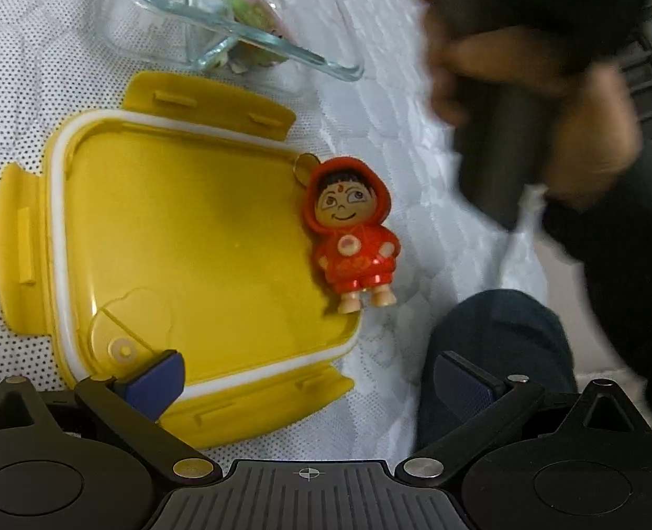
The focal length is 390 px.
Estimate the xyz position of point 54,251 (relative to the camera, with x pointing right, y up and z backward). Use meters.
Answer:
(-0.104, 0.005, -0.124)

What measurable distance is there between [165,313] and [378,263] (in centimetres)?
11.7

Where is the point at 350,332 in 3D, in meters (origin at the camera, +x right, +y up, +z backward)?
(0.015, -0.042, -0.242)

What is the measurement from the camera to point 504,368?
0.905 feet

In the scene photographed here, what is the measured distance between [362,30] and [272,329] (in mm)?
391

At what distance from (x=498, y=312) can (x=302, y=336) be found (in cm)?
19.2

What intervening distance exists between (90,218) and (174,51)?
123mm

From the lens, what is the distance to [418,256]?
13.91 inches

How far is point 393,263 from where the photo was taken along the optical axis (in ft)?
0.739

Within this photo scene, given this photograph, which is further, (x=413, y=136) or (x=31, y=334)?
(x=413, y=136)

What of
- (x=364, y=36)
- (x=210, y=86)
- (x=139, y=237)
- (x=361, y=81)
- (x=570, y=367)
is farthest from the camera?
(x=364, y=36)

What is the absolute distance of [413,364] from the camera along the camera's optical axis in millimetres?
304

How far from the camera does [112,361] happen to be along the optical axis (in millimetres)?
134

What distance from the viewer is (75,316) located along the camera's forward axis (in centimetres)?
12.7

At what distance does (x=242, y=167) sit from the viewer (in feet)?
0.703

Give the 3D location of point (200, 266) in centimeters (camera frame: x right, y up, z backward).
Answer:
(-5.9, -0.1, -17.8)

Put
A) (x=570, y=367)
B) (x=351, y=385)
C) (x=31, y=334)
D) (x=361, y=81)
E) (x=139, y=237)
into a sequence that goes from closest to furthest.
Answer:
(x=31, y=334), (x=139, y=237), (x=351, y=385), (x=570, y=367), (x=361, y=81)

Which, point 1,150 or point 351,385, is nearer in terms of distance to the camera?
point 1,150

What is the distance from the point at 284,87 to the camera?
269mm

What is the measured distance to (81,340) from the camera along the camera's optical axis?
0.127m

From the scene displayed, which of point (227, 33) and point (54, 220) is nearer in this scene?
point (54, 220)

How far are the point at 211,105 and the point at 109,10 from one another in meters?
0.092

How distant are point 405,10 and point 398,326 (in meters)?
0.586
